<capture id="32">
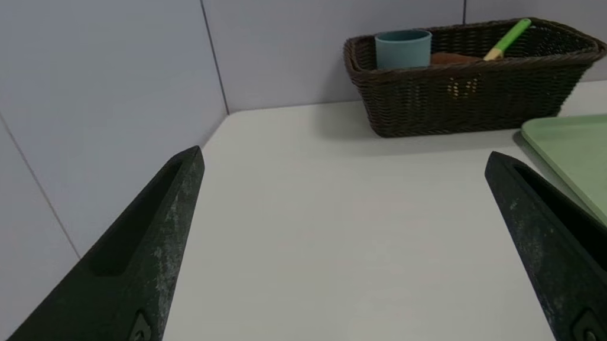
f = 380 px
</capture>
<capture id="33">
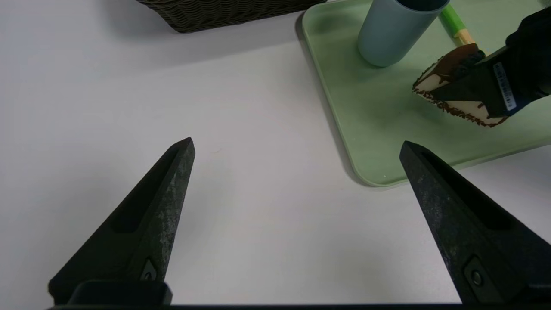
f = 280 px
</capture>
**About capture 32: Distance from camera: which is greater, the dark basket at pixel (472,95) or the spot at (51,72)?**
dark basket at pixel (472,95)

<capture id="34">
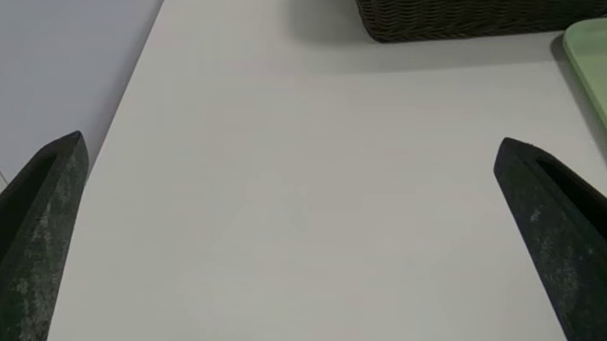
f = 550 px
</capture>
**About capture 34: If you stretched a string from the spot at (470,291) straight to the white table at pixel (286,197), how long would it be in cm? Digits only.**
14.8

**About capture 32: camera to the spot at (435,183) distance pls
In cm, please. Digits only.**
39.3

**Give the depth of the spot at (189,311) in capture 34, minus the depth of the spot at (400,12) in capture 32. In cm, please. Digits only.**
-21.4

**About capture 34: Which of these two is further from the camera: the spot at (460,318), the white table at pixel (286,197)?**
white table at pixel (286,197)

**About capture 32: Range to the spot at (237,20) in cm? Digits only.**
60.5

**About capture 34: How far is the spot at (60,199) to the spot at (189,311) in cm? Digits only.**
27.9

